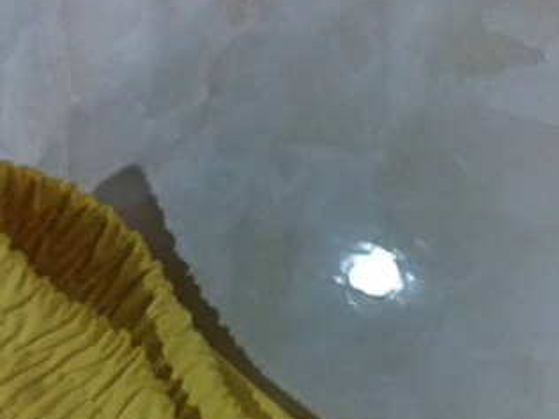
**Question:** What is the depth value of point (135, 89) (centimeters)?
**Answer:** 12.5 centimeters.

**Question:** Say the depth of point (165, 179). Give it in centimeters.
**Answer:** The camera is 12.0 centimeters from point (165, 179).

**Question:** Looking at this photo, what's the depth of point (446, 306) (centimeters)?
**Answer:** Estimated at 9.6 centimeters.

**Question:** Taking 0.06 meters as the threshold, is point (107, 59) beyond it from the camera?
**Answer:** Yes.

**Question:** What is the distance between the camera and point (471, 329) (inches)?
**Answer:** Close to 3.7 inches.

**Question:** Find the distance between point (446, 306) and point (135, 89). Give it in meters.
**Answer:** Just about 0.077 meters.

